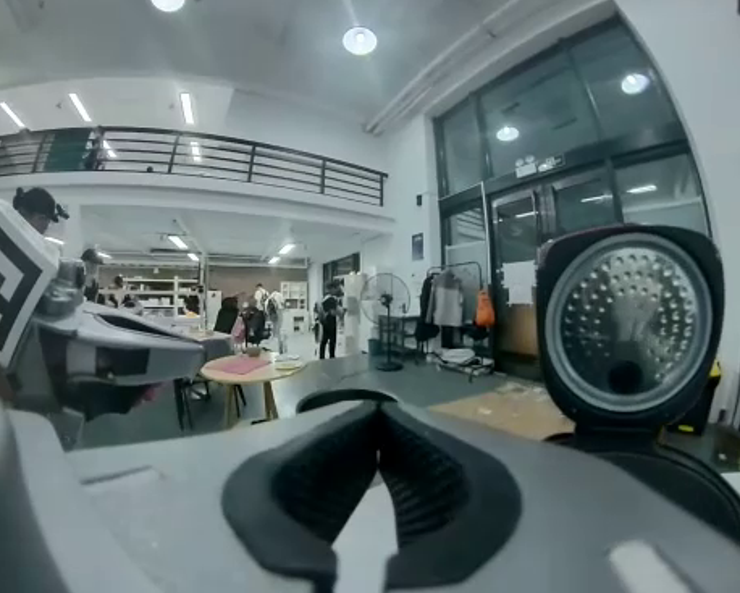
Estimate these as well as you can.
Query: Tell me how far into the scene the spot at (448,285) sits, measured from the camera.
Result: 10.9 feet
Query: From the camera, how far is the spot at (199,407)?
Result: 6.8 feet
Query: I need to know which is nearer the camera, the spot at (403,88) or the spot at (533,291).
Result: the spot at (533,291)
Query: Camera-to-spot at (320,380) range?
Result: 10.0 feet
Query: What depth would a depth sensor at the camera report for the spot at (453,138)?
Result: 11.9 feet
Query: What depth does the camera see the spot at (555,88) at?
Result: 6.6 feet
